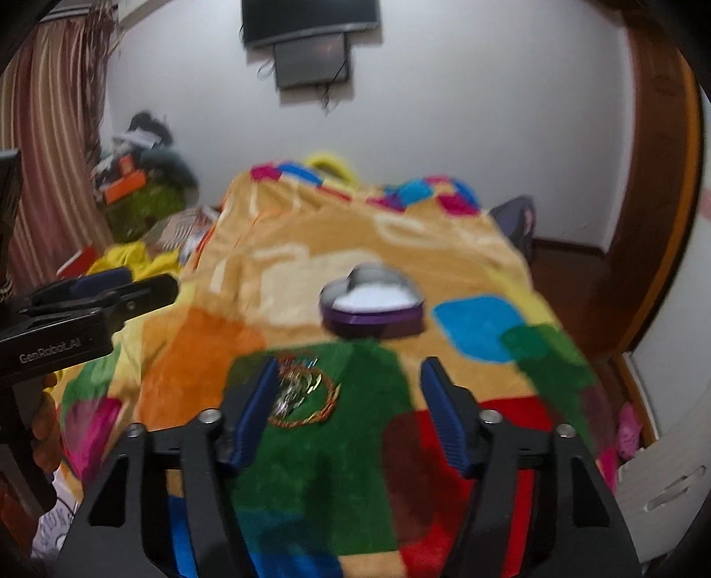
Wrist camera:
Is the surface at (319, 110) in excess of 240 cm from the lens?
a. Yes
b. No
b
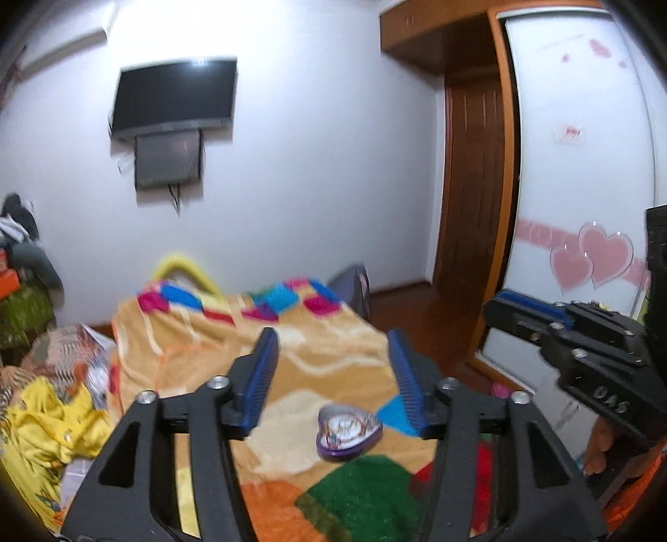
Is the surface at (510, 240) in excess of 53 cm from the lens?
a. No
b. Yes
b
